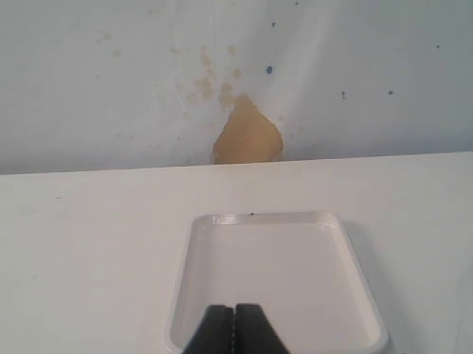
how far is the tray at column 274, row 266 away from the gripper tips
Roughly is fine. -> about 36 centimeters
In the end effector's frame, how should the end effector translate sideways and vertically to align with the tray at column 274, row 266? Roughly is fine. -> right: 5 centimeters; down: 15 centimeters
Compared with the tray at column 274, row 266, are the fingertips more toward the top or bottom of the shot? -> bottom
